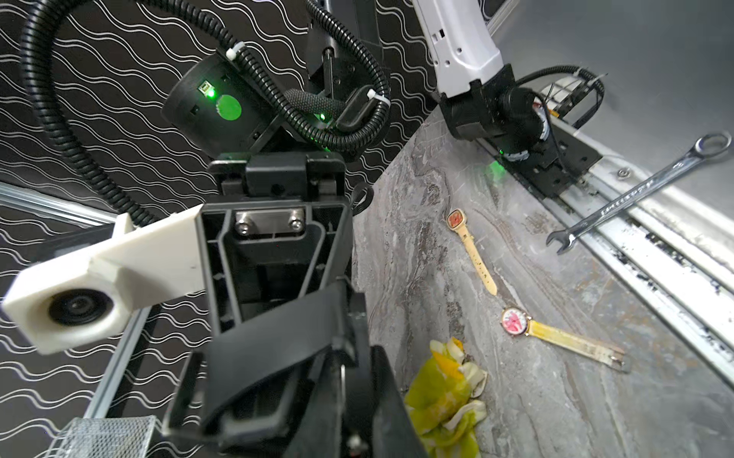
**Question:** Which object lies further away from the lens, the spot at pixel (525, 43) or the spot at pixel (158, 345)?
**Answer:** the spot at pixel (158, 345)

**Question:** Looking at this photo, would you say the spot at pixel (135, 120) is nearer to the camera than the spot at pixel (340, 424)?
**Answer:** no

**Question:** For the spot at pixel (503, 183) and the spot at pixel (634, 288), how much farther from the camera is the first in inches?
**Answer:** about 6.0 inches

**Question:** depth from camera for the spot at pixel (440, 176)
Answer in inches.
**Answer:** about 20.8 inches

**Question:** Can you estimate how far the spot at pixel (340, 424) is from the spot at pixel (135, 120) in inches?
**Answer:** about 29.1 inches

